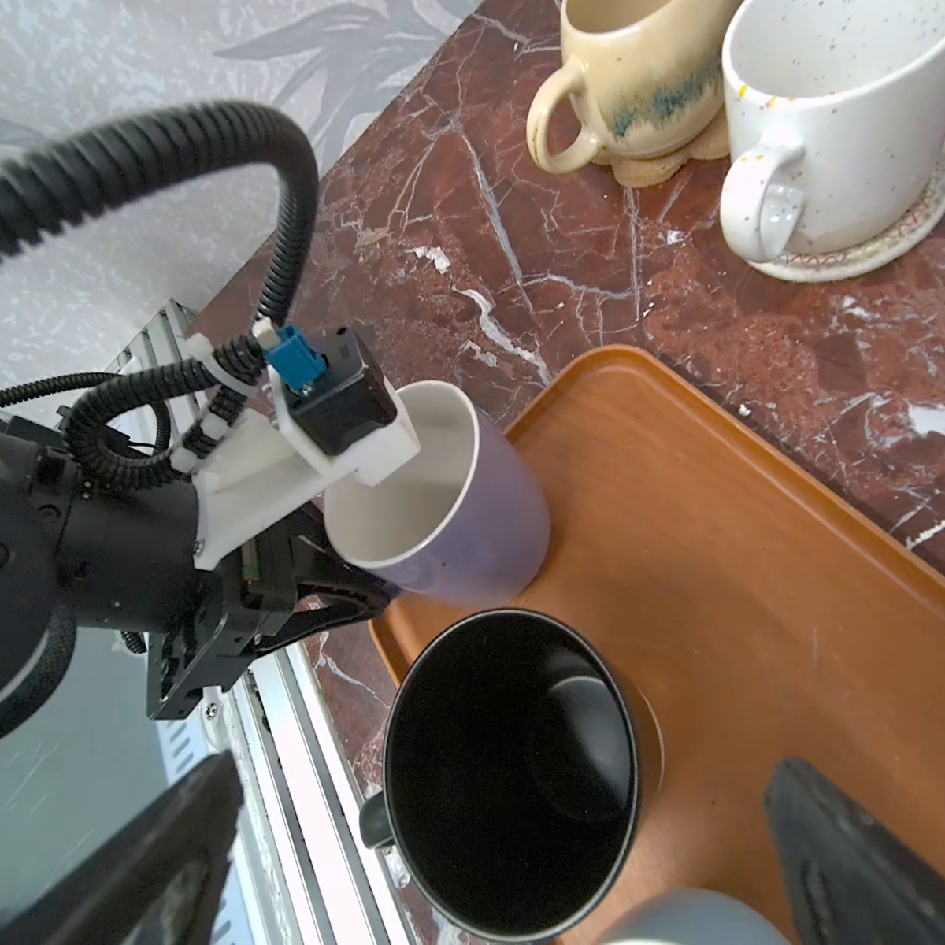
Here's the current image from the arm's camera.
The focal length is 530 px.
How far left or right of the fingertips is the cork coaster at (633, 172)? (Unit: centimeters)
Maybe 9.8 centimeters to the right.
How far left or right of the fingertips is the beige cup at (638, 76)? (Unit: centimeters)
Maybe 8.2 centimeters to the right.
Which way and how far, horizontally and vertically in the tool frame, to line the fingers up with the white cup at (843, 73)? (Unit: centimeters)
Go 17.9 centimeters to the right and 13.6 centimeters up.
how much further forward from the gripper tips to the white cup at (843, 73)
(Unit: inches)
That'd be 10.3 inches.
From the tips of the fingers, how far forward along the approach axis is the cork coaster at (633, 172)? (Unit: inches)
The cork coaster at (633, 172) is 13.5 inches ahead.
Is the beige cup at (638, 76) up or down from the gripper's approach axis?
To aim directly at the beige cup at (638, 76), the end effector must shift, in its own frame, up.
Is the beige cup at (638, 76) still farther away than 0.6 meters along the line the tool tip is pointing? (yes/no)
No
